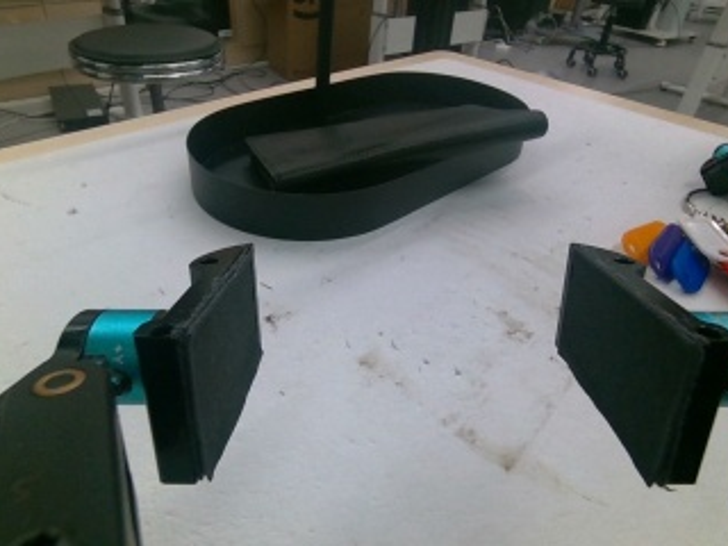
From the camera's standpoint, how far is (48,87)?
204.8 centimetres

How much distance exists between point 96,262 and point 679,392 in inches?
10.42

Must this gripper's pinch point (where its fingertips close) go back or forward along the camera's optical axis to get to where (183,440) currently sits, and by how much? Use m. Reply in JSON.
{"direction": "back", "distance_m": 0.038}

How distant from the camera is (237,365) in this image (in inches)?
3.69

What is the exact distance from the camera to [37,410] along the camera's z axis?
6.0 cm

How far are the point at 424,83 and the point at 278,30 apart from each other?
8.094ft

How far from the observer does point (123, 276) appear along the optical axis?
251mm

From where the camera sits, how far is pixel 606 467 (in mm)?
181

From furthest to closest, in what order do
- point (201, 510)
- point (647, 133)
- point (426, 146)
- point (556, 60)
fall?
point (556, 60)
point (647, 133)
point (426, 146)
point (201, 510)

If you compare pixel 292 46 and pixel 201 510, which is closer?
pixel 201 510

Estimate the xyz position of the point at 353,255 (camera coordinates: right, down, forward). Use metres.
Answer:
(-0.006, -0.010, 0.278)

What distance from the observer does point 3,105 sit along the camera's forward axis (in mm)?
1984

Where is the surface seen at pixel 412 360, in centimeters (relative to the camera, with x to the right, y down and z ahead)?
(2.2, 3.9, 21.8)

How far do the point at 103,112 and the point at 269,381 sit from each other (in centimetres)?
209.2

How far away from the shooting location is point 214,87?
2.440 meters

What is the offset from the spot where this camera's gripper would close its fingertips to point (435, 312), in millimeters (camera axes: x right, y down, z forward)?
(25, 12, 131)

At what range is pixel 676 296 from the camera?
0.883ft

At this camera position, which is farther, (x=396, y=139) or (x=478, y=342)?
(x=396, y=139)

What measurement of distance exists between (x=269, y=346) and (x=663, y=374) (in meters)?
0.169

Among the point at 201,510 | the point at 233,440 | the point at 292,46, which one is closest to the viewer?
the point at 201,510

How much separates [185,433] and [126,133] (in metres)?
0.409

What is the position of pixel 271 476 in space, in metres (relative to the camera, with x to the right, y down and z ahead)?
(-0.032, 0.070, 0.170)

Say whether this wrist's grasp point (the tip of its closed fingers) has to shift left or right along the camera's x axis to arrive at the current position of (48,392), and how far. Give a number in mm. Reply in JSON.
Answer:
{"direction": "left", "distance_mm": 51}

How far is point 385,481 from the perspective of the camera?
0.172 meters

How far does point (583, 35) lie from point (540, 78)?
3.315m

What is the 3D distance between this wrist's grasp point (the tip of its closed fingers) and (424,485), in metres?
0.089

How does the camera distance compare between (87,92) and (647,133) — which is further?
(87,92)
